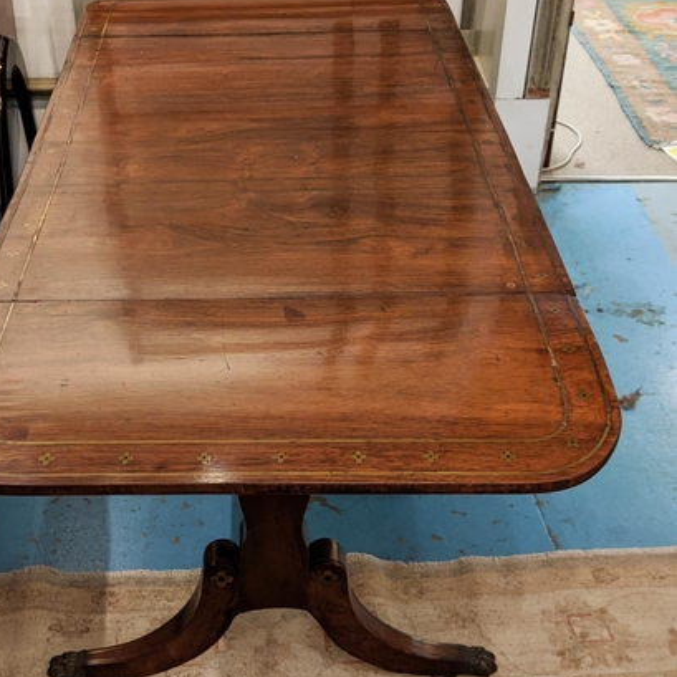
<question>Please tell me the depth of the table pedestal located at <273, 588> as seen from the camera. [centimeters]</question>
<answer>roughly 216.1 centimeters</answer>
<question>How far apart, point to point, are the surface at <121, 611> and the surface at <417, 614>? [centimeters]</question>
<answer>roughly 45.2 centimeters</answer>
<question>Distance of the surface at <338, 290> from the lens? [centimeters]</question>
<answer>roughly 198.8 centimeters</answer>
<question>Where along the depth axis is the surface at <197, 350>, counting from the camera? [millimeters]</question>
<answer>roughly 1898 millimeters</answer>
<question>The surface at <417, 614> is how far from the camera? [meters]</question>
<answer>roughly 2.388 meters</answer>
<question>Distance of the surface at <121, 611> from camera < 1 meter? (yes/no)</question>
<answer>no</answer>
